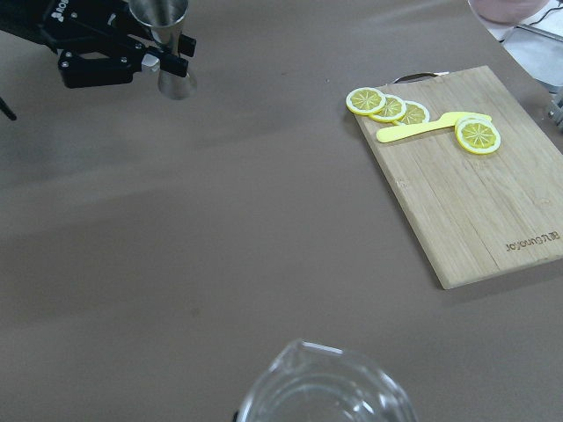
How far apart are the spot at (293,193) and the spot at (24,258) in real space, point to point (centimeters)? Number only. 34.1
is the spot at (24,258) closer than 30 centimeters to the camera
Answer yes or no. no
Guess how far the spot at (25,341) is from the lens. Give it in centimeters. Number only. 43.6
